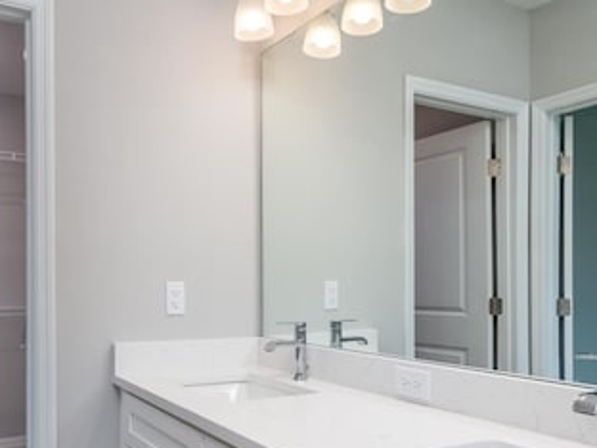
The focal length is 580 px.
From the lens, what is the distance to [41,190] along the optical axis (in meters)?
1.71

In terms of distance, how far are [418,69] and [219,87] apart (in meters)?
0.75

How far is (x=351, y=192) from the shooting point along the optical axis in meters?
1.95

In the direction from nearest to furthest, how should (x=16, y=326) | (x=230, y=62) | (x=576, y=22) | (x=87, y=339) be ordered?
(x=576, y=22) → (x=87, y=339) → (x=230, y=62) → (x=16, y=326)

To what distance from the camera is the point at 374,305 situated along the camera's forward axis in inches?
70.7

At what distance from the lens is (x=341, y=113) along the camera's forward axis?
2.00 metres

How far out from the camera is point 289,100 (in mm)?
2129

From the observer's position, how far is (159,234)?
6.35 ft

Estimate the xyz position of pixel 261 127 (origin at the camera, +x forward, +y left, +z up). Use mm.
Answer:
(2182, 148, 354)

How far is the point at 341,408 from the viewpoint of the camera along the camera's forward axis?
54.9 inches

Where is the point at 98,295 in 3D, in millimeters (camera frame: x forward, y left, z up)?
(1801, 650, -233)

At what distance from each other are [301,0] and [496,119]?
799 millimetres

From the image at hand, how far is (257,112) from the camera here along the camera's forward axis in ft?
7.18

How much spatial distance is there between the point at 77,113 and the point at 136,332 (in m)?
0.73

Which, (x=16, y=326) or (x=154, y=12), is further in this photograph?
(x=16, y=326)

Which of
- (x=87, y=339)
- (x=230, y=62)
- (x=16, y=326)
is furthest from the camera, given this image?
(x=16, y=326)

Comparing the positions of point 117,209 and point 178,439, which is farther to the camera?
point 117,209

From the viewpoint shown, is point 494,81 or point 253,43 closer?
point 494,81

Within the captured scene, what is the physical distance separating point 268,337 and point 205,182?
2.00 feet

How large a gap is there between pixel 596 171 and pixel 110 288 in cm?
138

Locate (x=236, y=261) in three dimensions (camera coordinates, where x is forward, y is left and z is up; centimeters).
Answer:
(209, 23, -14)

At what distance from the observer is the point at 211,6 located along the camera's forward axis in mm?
2123

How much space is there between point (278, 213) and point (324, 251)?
237 millimetres
